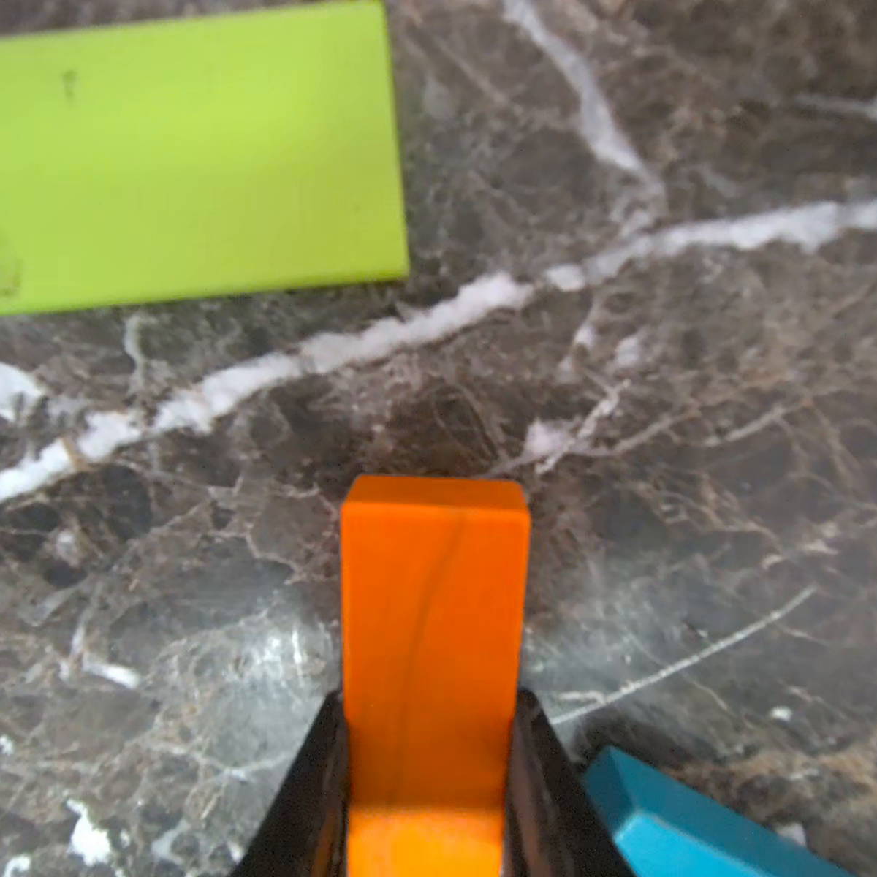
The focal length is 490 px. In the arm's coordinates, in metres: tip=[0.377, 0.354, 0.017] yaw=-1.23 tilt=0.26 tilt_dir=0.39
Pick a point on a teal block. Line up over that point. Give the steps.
Teal block: at (677, 835)
Going straight down, the gripper lands at: (429, 719)
Offset right in the picture ≈ 0.047 m
Offset up in the picture ≈ -0.015 m
Picture right, in the arm's axes = (cos(yaw), sin(yaw)) = (cos(-1.23), sin(-1.23)) = (0.334, -0.942)
Picture up, in the arm's axes = (-sin(yaw), cos(yaw)) = (0.942, 0.334)
Move = offset right · picture right + offset up · picture up = 0.047 · (0.334, -0.942) + (-0.015) · (0.942, 0.334) = (0.002, -0.049) m
Goal = tip + move = (0.377, 0.354) + (0.002, -0.049) = (0.379, 0.305) m
Distance to move = √(0.002² + (-0.049)²) = 0.049 m
Lined up before moving (within 0.02 m)? 0.049 ≥ 0.02, so no
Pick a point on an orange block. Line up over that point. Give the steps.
Orange block: at (434, 537)
Going straight down, the gripper lands at: (429, 719)
Offset right in the picture ≈ 0.001 m
Offset up in the picture ≈ 0.041 m
Picture right, in the arm's axes = (cos(yaw), sin(yaw)) = (cos(-1.23), sin(-1.23)) = (0.334, -0.942)
Picture up, in the arm's axes = (-sin(yaw), cos(yaw)) = (0.942, 0.334)
Move = offset right · picture right + offset up · picture up = 0.001 · (0.334, -0.942) + 0.041 · (0.942, 0.334) = (0.039, 0.013) m
Goal = tip + move = (0.377, 0.354) + (0.039, 0.013) = (0.416, 0.367) m
Distance to move = √(0.039² + 0.013²) = 0.041 m
Lined up before moving (within 0.02 m)? 0.041 ≥ 0.02, so no
